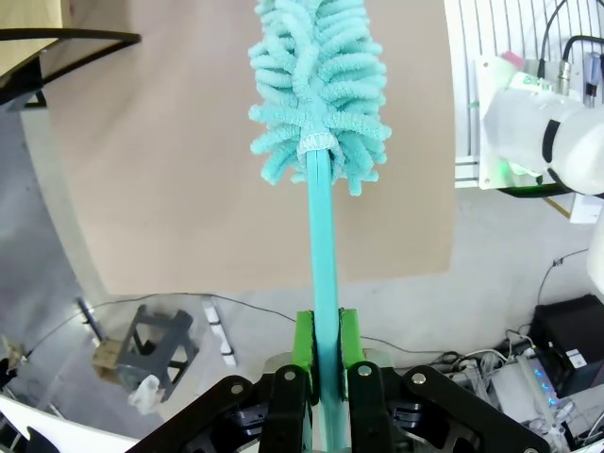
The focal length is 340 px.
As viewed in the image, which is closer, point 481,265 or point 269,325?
point 481,265

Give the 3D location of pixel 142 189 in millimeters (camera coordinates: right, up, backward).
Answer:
(-243, 64, -466)

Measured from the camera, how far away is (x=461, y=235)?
1.410m

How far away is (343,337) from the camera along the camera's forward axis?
0.414 ft

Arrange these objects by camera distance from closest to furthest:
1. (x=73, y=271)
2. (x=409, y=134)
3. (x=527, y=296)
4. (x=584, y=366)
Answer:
1. (x=409, y=134)
2. (x=584, y=366)
3. (x=527, y=296)
4. (x=73, y=271)

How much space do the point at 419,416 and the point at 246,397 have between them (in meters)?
0.054

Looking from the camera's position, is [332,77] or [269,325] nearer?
[332,77]

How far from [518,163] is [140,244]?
2.074 ft

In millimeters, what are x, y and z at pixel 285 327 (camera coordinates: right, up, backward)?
(-104, -483, -1710)

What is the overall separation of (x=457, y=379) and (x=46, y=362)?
300.1 centimetres

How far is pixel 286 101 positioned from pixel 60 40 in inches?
11.36

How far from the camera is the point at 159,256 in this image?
0.516m

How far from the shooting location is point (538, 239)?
1.394 metres

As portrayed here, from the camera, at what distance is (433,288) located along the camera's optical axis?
1.539 metres

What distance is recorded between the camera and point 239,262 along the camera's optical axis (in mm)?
512

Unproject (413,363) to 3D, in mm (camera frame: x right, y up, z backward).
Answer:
(610, -741, -1778)

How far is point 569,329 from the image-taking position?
4.459 feet

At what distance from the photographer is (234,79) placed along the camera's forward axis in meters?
0.395

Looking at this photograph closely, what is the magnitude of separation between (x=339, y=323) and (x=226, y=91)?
36.2 cm

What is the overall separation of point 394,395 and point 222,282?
18.19 inches

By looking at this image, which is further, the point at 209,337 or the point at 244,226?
the point at 209,337

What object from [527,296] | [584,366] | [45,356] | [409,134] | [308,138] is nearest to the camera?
[308,138]

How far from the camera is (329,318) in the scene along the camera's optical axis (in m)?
0.128
